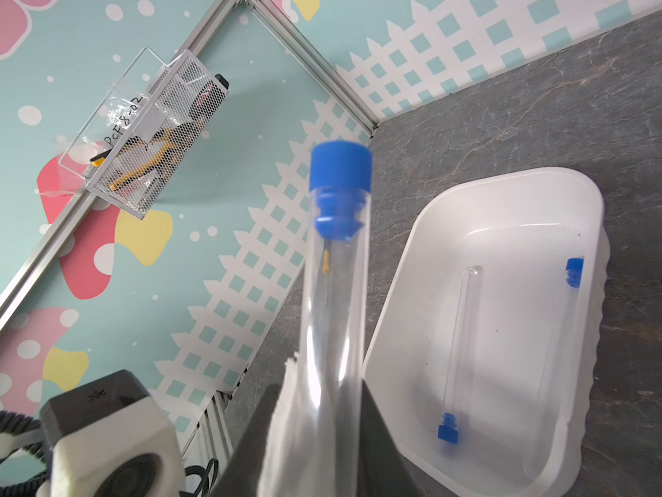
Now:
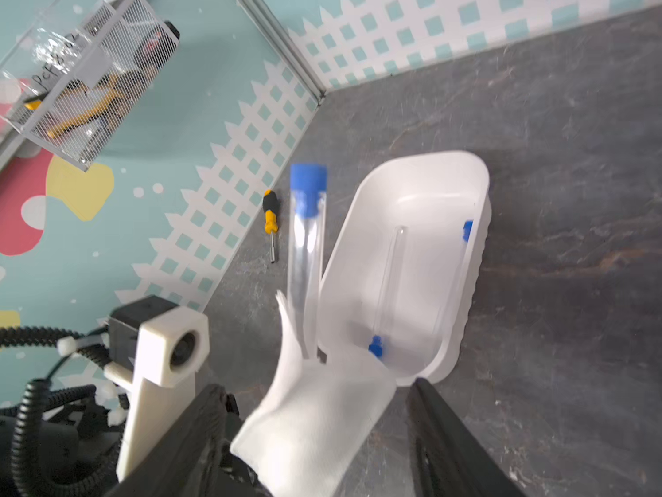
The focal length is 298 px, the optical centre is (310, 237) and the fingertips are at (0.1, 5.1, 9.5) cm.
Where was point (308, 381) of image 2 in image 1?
out of view
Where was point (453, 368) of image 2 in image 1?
[574, 482]
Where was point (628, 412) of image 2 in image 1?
out of view
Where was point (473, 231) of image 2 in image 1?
[587, 274]
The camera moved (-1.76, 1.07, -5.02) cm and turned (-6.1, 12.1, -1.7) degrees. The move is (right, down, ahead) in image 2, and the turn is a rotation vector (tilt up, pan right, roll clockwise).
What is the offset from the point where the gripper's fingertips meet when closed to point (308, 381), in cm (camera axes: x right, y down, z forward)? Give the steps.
Match in image 1: out of view, so can't triangulate
Estimated depth ≈ 12.7 cm
Right of the camera ≈ -0.1 cm
Down from the camera ≈ 5.8 cm
From the fingertips = (right, down, depth) - fingertips = (-0.1, 5.8, 12.7) - (0.1, 5.1, 9.5) = (-0.2, 0.7, 3.2) cm
Between the fingers? no
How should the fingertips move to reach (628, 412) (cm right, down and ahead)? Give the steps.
Match in image 1: out of view, so can't triangulate
Estimated depth ≈ 21.5 cm
Right of the camera ≈ 23.0 cm
Down from the camera ≈ 11.9 cm
From the fingertips = (right, down, depth) - fingertips = (23.0, 11.9, 21.5) - (0.1, 5.1, 9.5) = (22.9, 6.8, 12.0) cm
Between the fingers? no
